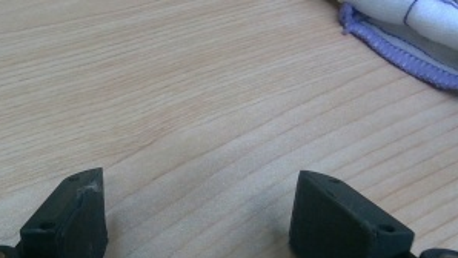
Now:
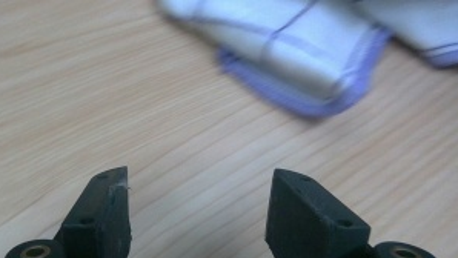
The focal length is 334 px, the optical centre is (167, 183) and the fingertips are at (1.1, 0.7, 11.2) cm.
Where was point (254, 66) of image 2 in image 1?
[380, 29]
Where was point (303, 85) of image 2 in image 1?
[450, 52]
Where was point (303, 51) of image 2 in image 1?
out of view
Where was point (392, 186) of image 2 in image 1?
out of view
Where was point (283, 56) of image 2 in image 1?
[434, 16]
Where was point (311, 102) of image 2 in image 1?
[454, 73]
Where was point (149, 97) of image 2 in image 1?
[266, 51]
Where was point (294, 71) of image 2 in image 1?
[445, 35]
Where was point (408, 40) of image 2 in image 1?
out of view
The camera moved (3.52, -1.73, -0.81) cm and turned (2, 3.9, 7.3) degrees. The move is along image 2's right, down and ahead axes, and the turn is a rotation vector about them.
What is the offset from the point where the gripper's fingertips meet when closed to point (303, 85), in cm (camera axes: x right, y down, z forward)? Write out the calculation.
Match in image 1: (450, 52)
Lens distortion: small
Without the rotation = (450, 52) rotated by (-2, -3.9, -7.3) degrees = (393, 40)
Parallax in x = 393 − 303 = 90 px
Pixels from centre = 393 − 167 = 226 px
Depth = (focal length × move right − pixels from centre × move ahead) / parallax = (334 × 3.52 − 226 × (-0.81)) / 90 = (1175.68 − (-183.06)) / 90 = 1358.74 / 90 = 15.1 cm
Right of the camera = (x − centre x) × depth / focal length = (303 − 167) × 15.1 / 334 = 6.1 cm
Down from the camera = (y − centre y) × depth / focal length = (85 − 183) × 15.1 / 334 = -4.4 cm
From the fingertips = (right, down, depth) − fingertips = (6.1, -4.4, 15.1) − (1.1, 0.7, 11.2) = (5.0, -5.1, 3.9) cm
If I closed now, would that point be between the fingertips? no
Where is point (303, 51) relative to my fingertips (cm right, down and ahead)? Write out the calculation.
Match in image 1: out of view, so can't triangulate
Depth by eye ≈ 14.5 cm
Right of the camera = (x − centre x) × depth / focal length = (303 − 167) × 14.5 / 334 = 5.9 cm
Down from the camera = (y − centre y) × depth / focal length = (51 − 183) × 14.5 / 334 = -5.7 cm
From the fingertips = (right, down, depth) − fingertips = (5.9, -5.7, 14.5) − (1.1, 0.7, 11.2) = (4.8, -6.4, 3.3) cm
If I closed now, would that point be between the fingertips? no
